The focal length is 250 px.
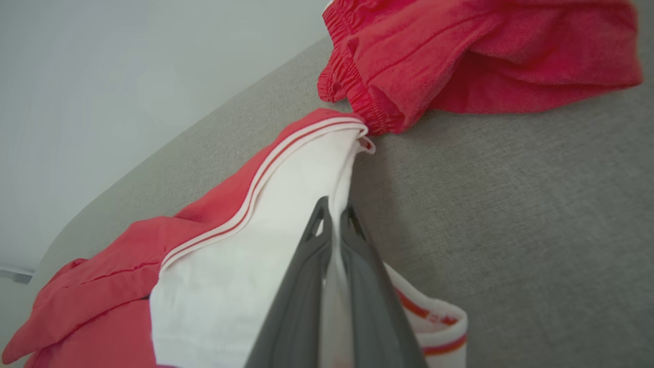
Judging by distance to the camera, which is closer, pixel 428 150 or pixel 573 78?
pixel 573 78

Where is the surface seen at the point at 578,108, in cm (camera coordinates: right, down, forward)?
(12.8, -3.8, 12.2)

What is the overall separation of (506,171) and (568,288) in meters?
0.06

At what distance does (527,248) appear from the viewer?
0.11 metres

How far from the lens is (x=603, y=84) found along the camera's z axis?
0.346 ft

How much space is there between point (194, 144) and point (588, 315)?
0.35 meters

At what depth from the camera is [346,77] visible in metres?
0.16

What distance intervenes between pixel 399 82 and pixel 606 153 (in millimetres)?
100

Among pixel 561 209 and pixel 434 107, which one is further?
pixel 434 107

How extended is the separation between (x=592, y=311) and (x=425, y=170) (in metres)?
0.09

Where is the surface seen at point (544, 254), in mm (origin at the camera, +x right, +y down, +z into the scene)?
(93, 31, 105)

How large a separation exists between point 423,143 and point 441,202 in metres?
0.04

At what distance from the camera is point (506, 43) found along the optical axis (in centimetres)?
9.8

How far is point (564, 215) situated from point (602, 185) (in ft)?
0.07

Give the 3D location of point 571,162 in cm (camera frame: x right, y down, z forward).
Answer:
(11.5, -0.9, 11.4)

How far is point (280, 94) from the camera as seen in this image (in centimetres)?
25.9

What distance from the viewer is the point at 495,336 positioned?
10.1 centimetres

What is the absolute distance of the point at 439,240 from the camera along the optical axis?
0.13 metres

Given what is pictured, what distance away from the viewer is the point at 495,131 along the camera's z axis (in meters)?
0.14

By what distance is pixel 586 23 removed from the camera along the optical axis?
8.9cm

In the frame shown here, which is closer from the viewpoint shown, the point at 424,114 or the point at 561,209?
the point at 561,209
